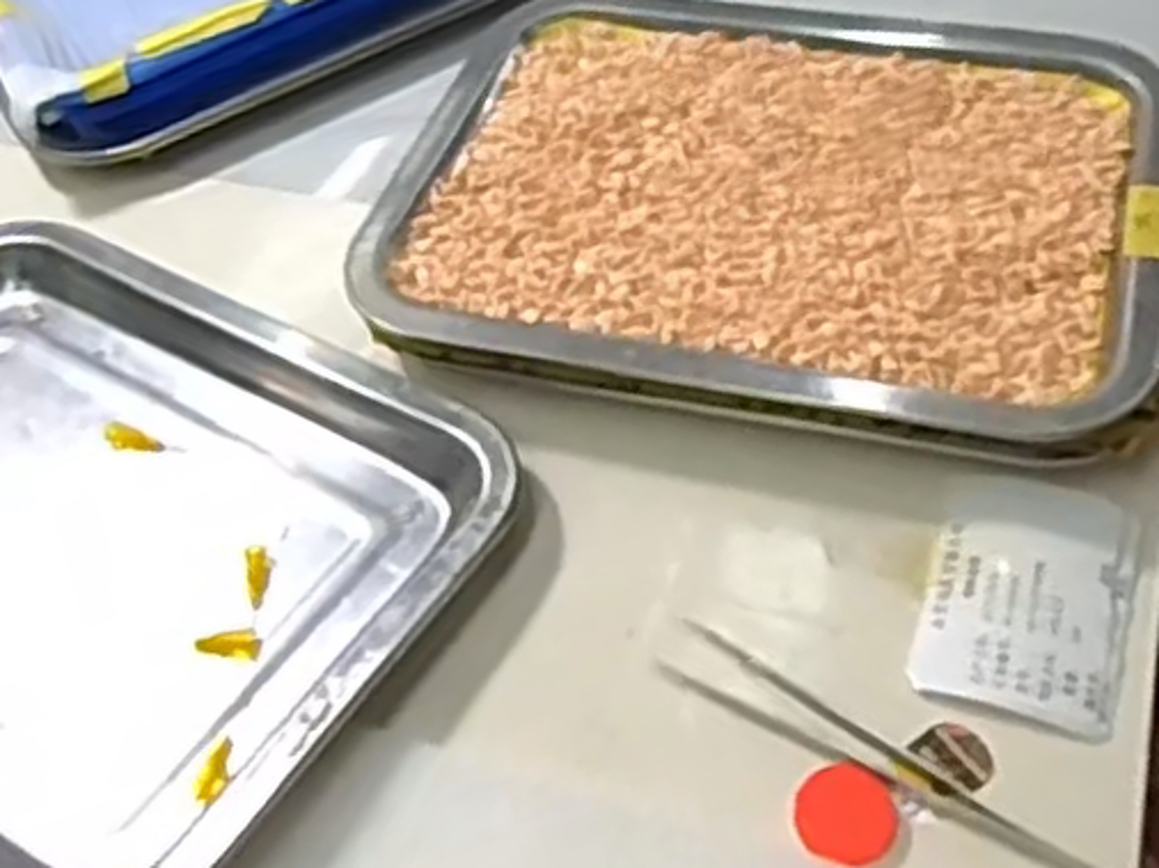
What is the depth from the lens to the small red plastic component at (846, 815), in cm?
36.2
